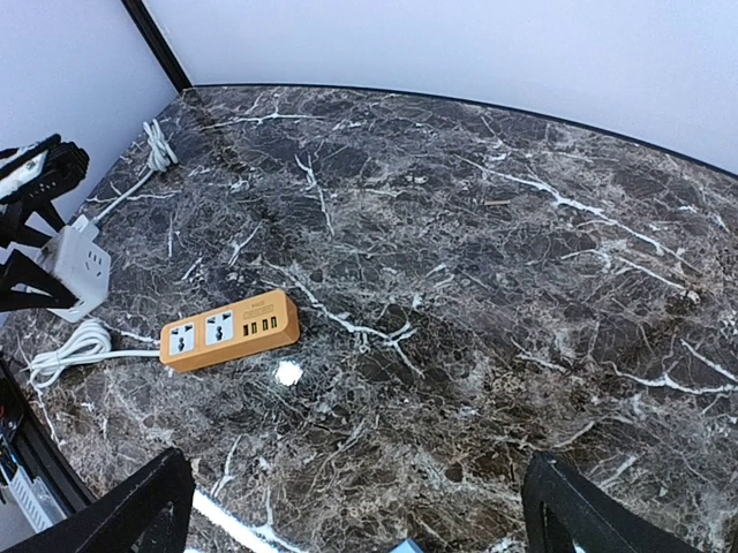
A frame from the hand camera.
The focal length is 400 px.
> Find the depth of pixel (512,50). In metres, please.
From the viewpoint of this photo, pixel (512,50) is 0.446m away.
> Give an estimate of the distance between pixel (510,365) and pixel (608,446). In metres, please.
From pixel (510,365) to pixel (608,446) it is 0.119m.
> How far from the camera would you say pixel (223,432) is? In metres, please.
The distance between the camera and pixel (223,432) comes out to 0.365m.
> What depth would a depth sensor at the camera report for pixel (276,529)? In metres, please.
From the viewpoint of this photo, pixel (276,529) is 0.304m away.
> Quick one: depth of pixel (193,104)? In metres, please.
Pixel (193,104) has a depth from the camera of 0.742m.
